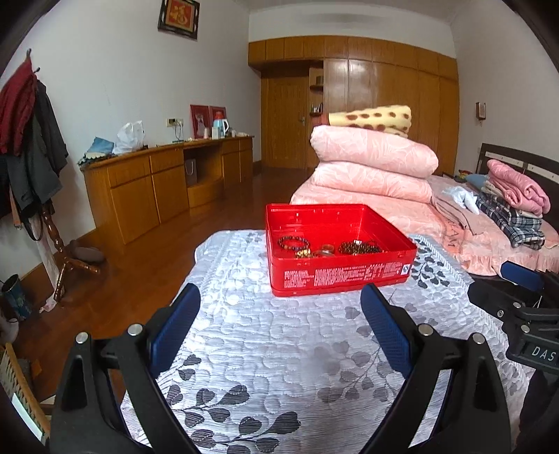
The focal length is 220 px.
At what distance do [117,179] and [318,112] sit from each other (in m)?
3.20

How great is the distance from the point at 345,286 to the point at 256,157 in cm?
399.8

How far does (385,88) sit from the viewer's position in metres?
2.51

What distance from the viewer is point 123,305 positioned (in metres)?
0.82

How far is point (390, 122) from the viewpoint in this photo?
0.86 m

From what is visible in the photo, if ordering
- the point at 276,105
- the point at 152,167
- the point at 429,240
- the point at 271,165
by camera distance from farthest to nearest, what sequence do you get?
the point at 271,165, the point at 276,105, the point at 152,167, the point at 429,240

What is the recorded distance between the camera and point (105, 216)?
1.15m

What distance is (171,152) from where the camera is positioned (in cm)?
150.2

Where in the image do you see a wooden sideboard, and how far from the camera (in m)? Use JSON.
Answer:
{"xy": [168, 182], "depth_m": 1.539}

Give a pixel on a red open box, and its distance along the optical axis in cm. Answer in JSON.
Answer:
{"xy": [341, 274], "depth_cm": 30.1}

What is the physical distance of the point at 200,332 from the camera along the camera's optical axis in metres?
0.24

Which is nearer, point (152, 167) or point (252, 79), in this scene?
point (152, 167)

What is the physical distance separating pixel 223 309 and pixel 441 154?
378.5cm

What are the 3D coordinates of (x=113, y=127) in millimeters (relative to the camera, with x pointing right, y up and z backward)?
(-1418, 863, -1248)

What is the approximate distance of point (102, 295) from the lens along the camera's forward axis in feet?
2.79

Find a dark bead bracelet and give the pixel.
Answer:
[292, 242]

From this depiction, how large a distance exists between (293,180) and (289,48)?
2370 mm

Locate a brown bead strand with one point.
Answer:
[360, 247]

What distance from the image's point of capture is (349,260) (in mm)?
291

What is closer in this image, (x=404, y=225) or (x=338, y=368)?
(x=338, y=368)

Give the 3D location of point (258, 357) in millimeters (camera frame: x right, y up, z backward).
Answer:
(-25, -147, -215)

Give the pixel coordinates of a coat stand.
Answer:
(53, 237)
